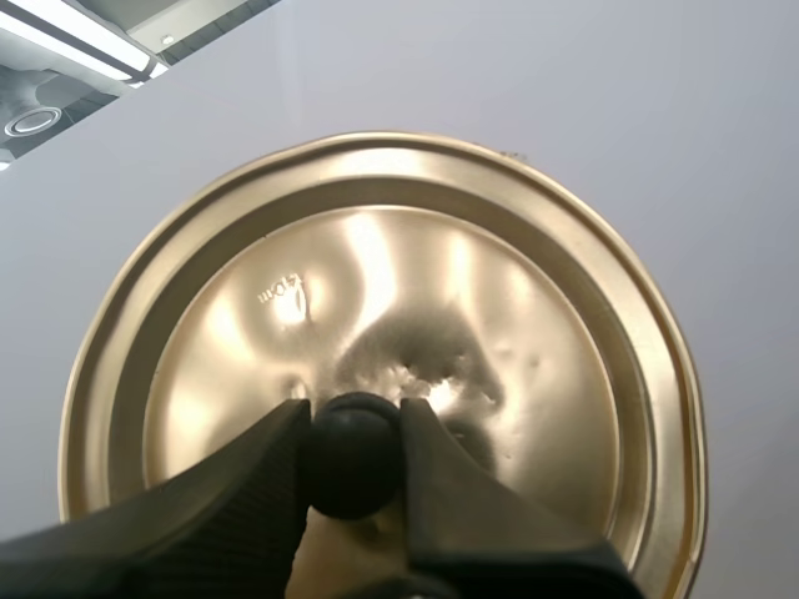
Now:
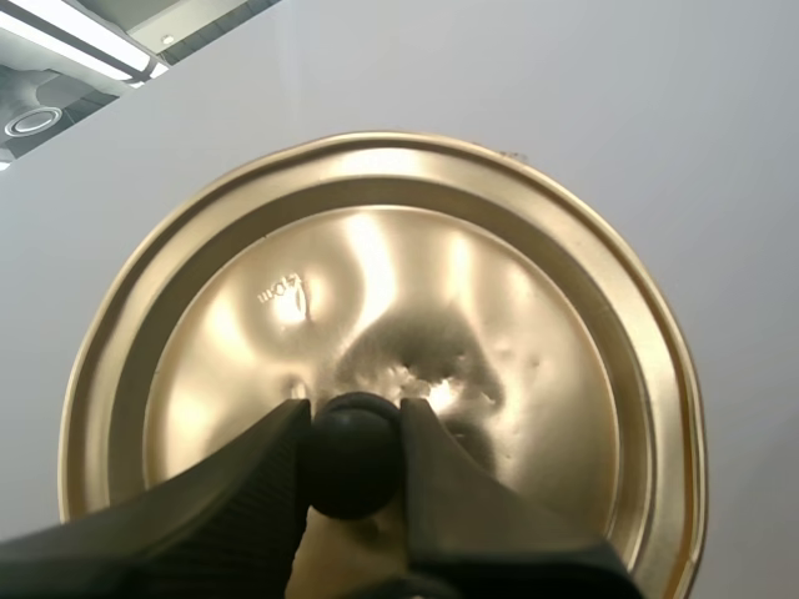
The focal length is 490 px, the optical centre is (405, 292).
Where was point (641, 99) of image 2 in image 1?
[641, 98]
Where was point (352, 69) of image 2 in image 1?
[352, 69]
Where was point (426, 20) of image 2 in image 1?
[426, 20]
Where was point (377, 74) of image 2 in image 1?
[377, 74]
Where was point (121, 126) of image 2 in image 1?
[120, 127]
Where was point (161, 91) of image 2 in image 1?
[160, 92]
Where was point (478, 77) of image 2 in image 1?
[478, 77]
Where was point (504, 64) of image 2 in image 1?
[505, 63]
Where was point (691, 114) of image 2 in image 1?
[691, 113]
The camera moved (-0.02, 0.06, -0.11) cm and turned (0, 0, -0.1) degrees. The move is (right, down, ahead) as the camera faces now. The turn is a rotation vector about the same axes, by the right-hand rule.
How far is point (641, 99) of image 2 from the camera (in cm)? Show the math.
Same point in image 1: (641, 98)
Lens distortion: small
Without the rotation = (641, 98) rotated by (0, 0, 0.1) degrees = (641, 98)
Disparity in y = 98 - 99 = -1 px, too small to triangulate
Depth ≈ 33.2 cm
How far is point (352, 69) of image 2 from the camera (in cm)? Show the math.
Same point in image 1: (352, 69)
Lens distortion: small
Without the rotation = (352, 69) rotated by (0, 0, 0.1) degrees = (352, 69)
Disparity in x = 352 - 352 = 0 px, too small to triangulate
Depth ≈ 33.3 cm
